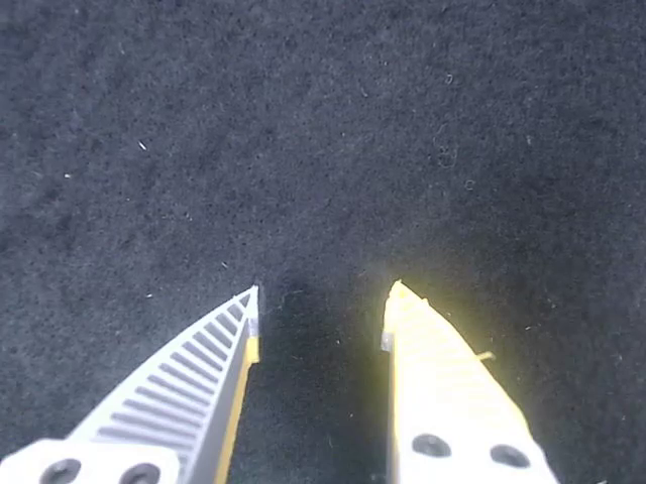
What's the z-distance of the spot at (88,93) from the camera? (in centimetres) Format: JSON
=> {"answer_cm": 12.9}
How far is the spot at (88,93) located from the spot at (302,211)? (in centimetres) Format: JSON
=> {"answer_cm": 6.8}
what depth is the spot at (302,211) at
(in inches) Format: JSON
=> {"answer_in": 5.3}
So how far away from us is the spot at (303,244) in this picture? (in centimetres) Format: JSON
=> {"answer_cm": 13.4}
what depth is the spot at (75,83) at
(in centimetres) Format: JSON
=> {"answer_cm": 12.9}
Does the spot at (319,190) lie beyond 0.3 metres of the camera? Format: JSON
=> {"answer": false}
